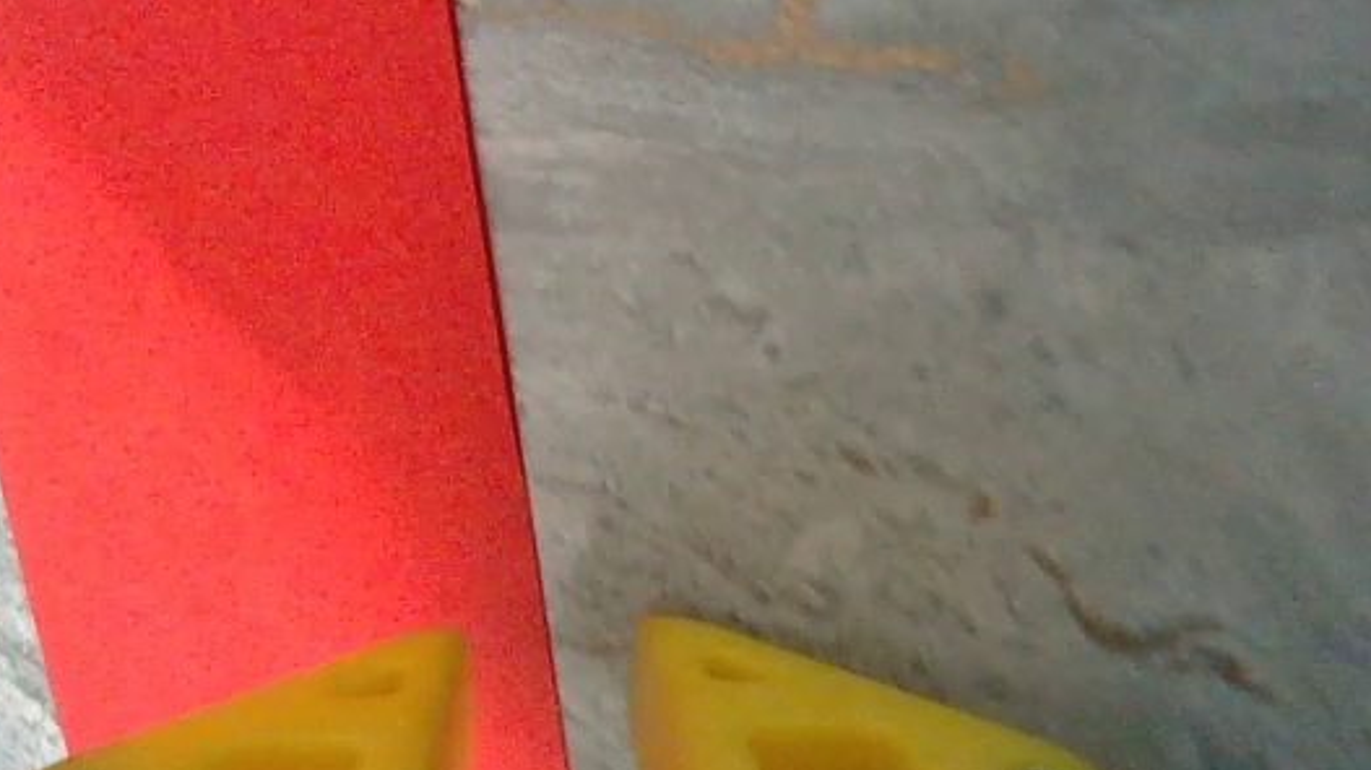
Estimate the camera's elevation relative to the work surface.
7.6 centimetres.
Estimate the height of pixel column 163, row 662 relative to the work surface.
0.0 centimetres.
